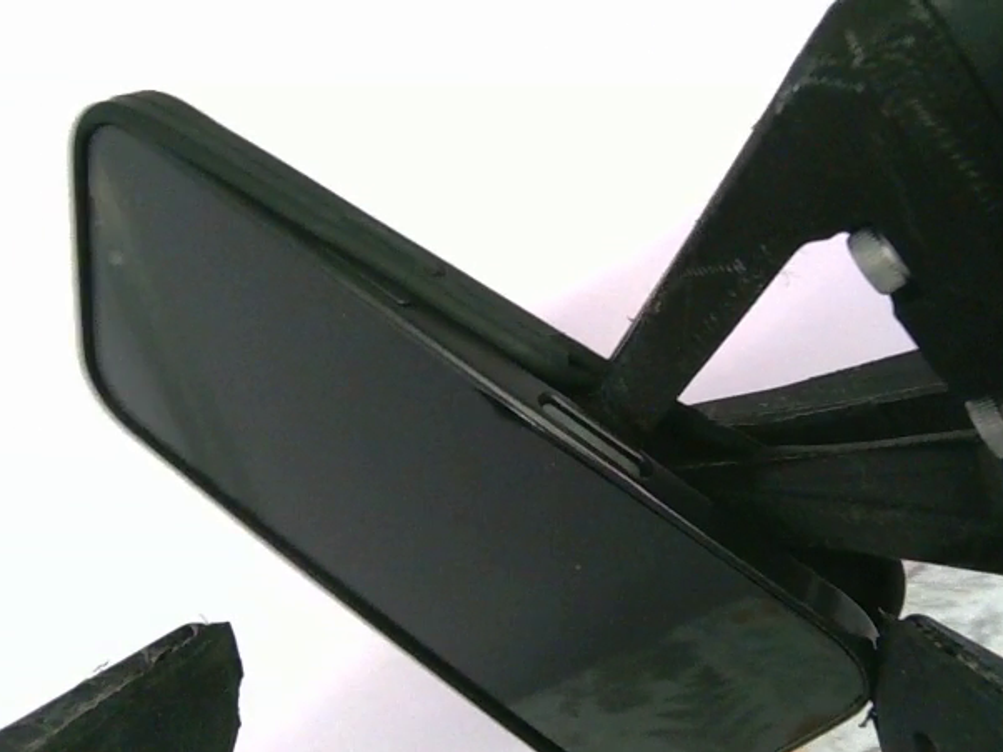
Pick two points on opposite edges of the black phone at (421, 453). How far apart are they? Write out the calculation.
True size: about 15.1 cm
Edges: (73, 169), (786, 751)
Size in the image = sqrt((786 - 73)^2 + (751 - 169)^2) = 920 px
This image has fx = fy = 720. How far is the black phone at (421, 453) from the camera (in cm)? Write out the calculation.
Depth = focal length * true size / size in the image = 720 * 15.1 / 920 = 11.8 cm
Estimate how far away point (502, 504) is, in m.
0.11
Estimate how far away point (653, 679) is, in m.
0.12
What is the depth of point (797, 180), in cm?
6.7
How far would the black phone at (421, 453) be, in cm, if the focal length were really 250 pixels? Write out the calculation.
Depth = focal length * true size / size in the image = 250 * 15.1 / 920 = 4.1 cm
